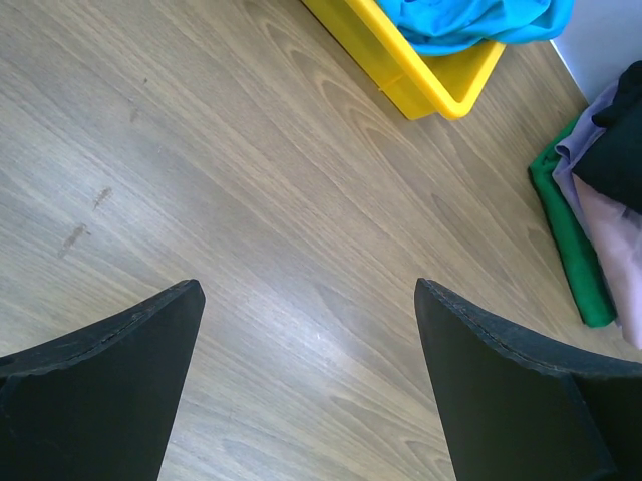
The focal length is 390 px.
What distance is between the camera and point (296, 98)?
32.3cm

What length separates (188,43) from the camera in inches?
11.11

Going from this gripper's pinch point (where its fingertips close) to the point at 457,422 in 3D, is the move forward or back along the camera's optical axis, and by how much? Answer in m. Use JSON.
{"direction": "back", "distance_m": 0.041}

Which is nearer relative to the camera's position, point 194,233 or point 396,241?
point 194,233

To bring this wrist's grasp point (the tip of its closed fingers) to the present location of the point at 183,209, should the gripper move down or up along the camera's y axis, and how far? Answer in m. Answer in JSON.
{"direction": "up", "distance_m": 0.042}

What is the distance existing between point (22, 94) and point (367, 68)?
0.846ft

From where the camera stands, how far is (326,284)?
32.8cm

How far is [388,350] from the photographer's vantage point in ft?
1.17

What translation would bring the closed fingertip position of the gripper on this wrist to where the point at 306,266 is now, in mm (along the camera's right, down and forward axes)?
(-8, 0, 170)

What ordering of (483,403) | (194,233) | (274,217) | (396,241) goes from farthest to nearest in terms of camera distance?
(396,241) > (274,217) > (194,233) > (483,403)

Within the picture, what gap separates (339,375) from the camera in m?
0.33

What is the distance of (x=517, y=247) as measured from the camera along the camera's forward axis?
1.487 ft

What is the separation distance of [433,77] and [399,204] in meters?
0.11

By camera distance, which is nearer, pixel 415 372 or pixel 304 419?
pixel 304 419

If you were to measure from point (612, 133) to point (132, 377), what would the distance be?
50.0 centimetres

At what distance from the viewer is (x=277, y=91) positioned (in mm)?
315

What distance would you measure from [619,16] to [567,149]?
0.17 m

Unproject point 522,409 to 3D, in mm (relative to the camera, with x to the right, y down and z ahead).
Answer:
(37, 31, 73)

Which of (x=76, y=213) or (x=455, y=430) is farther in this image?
(x=76, y=213)

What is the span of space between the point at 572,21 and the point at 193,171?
50.8cm

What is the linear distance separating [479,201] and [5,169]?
0.41 metres

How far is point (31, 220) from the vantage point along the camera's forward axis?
233 millimetres

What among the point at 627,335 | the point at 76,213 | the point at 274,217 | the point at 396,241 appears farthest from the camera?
the point at 627,335

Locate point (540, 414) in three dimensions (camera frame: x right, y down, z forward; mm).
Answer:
(37, 29, 67)

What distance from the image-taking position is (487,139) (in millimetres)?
436

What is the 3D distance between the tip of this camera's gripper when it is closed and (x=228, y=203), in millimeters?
163

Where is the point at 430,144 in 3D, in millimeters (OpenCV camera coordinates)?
(108, -102, 394)
